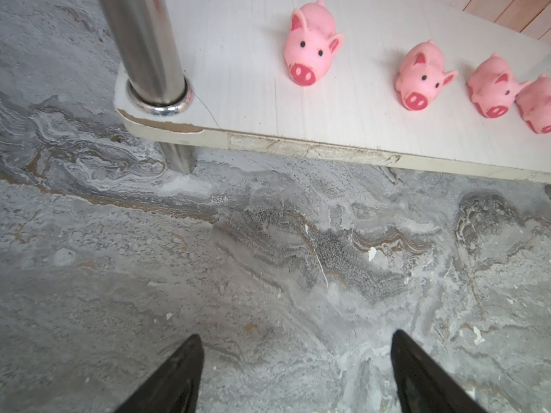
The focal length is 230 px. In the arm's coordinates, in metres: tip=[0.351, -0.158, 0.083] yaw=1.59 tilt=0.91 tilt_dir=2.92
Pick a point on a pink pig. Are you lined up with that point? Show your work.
Pink pig: pixel (314, 42)
Going straight down, the gripper lands at: (268, 332)
Gap right in the picture ≈ 0.004 m
Gap up in the picture ≈ 0.145 m
Picture right, in the arm's axes = (cos(yaw), sin(yaw)) = (cos(1.59), sin(1.59)) = (-0.019, 1.000)
Picture up, in the arm's axes = (-sin(yaw), cos(yaw)) = (-1.000, -0.019)
Move = gap right × picture right + gap up × picture up = 0.004 × (-0.019, 1.000) + 0.145 × (-1.000, -0.019) = (-0.145, 0.001) m
New position = tip + move = (0.351, -0.158) + (-0.145, 0.001) = (0.206, -0.157) m
Distance to move = √((-0.145)² + 0.001²) = 0.145 m
Lined up (within 0.02 m)? 0.145 ≥ 0.02, so no
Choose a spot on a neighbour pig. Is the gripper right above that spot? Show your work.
Neighbour pig: pixel (543, 104)
Going straight down, the gripper lands at: (268, 332)
Gap right in the picture ≈ 0.224 m
Gap up in the picture ≈ 0.172 m
Picture right, in the arm's axes = (cos(yaw), sin(yaw)) = (cos(1.59), sin(1.59)) = (-0.019, 1.000)
Picture up, in the arm's axes = (-sin(yaw), cos(yaw)) = (-1.000, -0.019)
Move = gap right × picture right + gap up × picture up = 0.224 × (-0.019, 1.000) + 0.172 × (-1.000, -0.019) = (-0.176, 0.221) m
New position = tip + move = (0.351, -0.158) + (-0.176, 0.221) = (0.175, 0.063) m
Distance to move = √((-0.176)² + 0.221²) = 0.283 m
Lined up (within 0.02 m)? 0.283 ≥ 0.02, so no
